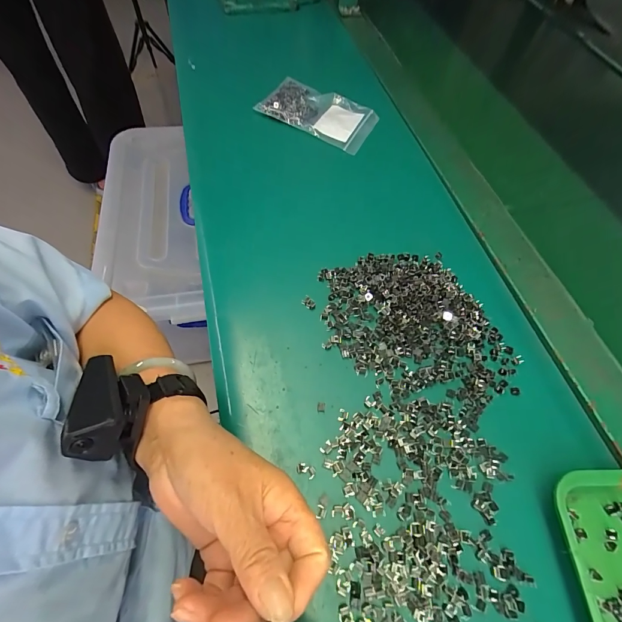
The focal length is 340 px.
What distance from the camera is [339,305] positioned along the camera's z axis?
1.061 ft

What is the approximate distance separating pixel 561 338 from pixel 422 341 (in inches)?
5.33

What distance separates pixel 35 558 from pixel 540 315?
0.417 metres

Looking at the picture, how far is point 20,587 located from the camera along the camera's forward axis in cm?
16.8

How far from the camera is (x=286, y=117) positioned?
45.1cm

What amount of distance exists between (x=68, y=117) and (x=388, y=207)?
3.974 feet

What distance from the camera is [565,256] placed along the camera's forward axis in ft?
1.429

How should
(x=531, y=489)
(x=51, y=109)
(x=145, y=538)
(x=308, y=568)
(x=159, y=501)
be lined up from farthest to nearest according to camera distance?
(x=51, y=109) > (x=145, y=538) > (x=531, y=489) > (x=159, y=501) > (x=308, y=568)

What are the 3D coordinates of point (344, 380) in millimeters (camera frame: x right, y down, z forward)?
(28, 59, 291)

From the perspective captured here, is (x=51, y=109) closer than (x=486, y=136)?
No

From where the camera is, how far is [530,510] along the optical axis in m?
0.249

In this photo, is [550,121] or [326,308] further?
[550,121]

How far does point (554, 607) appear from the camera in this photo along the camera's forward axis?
22.1cm

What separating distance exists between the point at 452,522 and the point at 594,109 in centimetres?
117.0

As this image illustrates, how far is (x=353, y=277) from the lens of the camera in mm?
334

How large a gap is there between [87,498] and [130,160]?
0.977 metres

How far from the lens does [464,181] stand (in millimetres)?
468

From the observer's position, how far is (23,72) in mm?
1064

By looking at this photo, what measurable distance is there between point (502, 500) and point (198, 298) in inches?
24.67

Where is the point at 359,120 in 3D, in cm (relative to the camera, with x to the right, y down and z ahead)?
(6.9, -26.8, 48.1)

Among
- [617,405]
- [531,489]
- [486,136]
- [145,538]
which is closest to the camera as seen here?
[531,489]

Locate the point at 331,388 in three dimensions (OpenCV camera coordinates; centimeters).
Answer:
(1.7, 6.5, 28.7)

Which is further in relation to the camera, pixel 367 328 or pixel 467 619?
pixel 367 328
